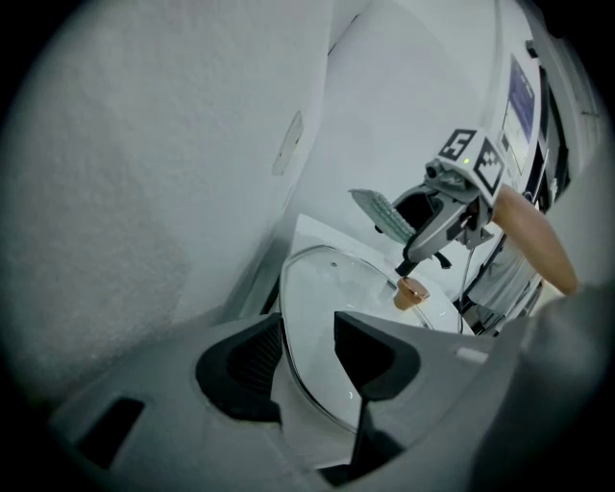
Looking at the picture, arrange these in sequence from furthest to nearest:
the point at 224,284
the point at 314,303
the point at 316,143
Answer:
the point at 316,143, the point at 314,303, the point at 224,284

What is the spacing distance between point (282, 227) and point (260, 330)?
1.219 ft

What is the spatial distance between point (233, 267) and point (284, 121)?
12.5 cm

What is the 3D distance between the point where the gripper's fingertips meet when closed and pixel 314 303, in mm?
55

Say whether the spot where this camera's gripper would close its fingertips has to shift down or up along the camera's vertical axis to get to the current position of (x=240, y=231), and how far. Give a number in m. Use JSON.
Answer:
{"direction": "up", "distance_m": 0.063}

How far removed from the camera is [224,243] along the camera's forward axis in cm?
8.2

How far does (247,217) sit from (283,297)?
0.08 m

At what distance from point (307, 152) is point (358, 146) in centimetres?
15.5

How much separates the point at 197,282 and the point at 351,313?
3.69 inches

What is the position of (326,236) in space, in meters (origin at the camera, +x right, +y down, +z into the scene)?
(0.043, -0.016, 0.344)

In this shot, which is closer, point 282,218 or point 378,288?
point 378,288

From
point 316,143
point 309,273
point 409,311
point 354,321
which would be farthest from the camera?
point 316,143

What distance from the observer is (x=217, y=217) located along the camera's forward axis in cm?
6.3

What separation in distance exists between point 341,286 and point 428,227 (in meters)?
0.15

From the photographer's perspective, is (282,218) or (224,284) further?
(282,218)

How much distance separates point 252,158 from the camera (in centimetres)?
6.9

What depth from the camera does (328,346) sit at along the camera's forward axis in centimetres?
12.7

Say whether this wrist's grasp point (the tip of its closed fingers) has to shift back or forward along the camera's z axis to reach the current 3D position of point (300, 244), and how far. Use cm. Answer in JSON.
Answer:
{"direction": "forward", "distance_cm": 14.6}

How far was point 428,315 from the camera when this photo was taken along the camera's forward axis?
0.915ft

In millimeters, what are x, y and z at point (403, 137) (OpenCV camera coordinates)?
(266, -296, 309)

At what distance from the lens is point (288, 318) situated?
0.13 m

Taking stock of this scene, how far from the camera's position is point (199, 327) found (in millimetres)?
77

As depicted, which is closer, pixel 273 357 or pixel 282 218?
pixel 273 357

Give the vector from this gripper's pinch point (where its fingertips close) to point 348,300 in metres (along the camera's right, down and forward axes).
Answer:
(0.053, 0.032, 0.096)

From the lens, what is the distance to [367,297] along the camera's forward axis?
0.24 m

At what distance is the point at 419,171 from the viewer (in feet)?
1.15

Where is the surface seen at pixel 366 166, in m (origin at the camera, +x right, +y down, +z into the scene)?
(0.159, -0.209, 0.352)
